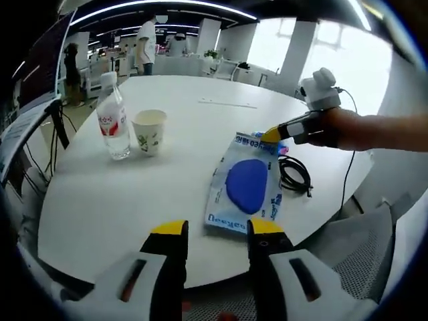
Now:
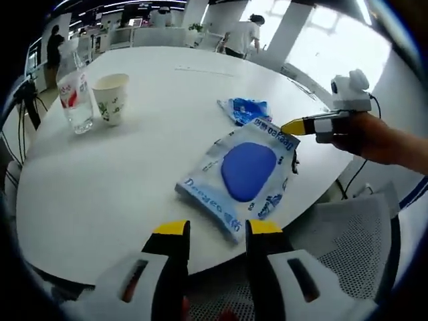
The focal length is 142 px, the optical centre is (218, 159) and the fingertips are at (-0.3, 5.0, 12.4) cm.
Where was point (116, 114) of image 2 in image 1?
[154, 146]
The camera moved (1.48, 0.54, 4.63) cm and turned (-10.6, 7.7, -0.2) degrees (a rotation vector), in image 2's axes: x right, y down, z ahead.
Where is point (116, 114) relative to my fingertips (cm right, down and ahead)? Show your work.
Match in image 1: (154, 146)
Lens distortion: too large to triangulate
Estimated depth ≈ 18.7 cm
Right of the camera ≈ -17.5 cm
Down from the camera ≈ -7.8 cm
Offset = (right, down, depth) − fingertips = (-17.5, -7.8, 18.7) − (-0.3, 5.0, 12.4) = (-17.2, -12.8, 6.3) cm
Is that point where the fingertips would close? no
